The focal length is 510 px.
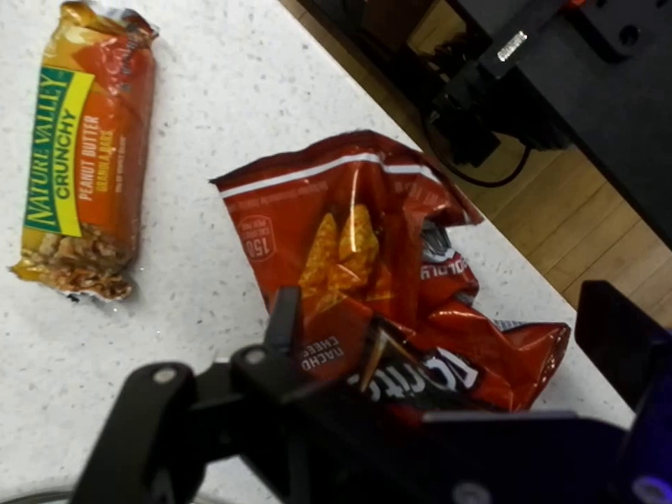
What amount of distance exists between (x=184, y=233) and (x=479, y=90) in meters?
0.200

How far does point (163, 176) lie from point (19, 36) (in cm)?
8.4

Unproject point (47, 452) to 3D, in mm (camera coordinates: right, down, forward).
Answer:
(-144, 101, 259)

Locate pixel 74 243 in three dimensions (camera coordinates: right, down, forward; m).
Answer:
(-0.109, -0.004, 0.216)

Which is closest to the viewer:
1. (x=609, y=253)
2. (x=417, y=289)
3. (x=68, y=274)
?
(x=417, y=289)

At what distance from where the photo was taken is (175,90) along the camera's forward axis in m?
0.231

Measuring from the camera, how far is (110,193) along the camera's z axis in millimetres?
215

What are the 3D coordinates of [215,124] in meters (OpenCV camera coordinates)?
(-0.055, -0.058, 0.234)

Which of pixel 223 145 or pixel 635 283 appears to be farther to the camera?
pixel 635 283

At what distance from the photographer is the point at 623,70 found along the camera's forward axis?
0.312 meters

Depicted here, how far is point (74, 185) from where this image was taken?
0.694 ft

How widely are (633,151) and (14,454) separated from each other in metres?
0.393

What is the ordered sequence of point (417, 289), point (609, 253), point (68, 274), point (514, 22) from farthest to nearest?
1. point (609, 253)
2. point (514, 22)
3. point (68, 274)
4. point (417, 289)

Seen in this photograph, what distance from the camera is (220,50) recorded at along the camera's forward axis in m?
0.229

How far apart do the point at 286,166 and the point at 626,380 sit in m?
0.139

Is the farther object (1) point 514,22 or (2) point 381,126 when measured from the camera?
(1) point 514,22

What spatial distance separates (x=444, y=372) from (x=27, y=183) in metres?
0.203

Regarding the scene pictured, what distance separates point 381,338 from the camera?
0.630ft

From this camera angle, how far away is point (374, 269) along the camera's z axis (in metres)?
0.198

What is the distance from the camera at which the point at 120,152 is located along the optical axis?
0.698 ft

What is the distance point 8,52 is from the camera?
8.95 inches

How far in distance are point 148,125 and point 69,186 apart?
0.142 ft

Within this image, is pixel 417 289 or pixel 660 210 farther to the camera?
pixel 660 210
